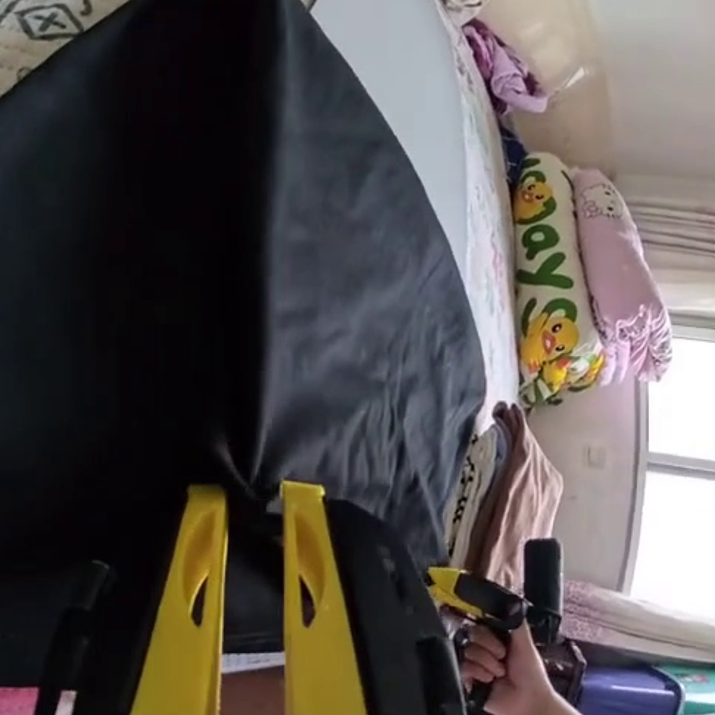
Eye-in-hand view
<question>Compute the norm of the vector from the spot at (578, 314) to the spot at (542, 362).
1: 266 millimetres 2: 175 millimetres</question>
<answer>1</answer>
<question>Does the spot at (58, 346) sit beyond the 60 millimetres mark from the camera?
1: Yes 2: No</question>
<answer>1</answer>
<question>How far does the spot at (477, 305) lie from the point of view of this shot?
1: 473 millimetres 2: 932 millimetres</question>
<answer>2</answer>
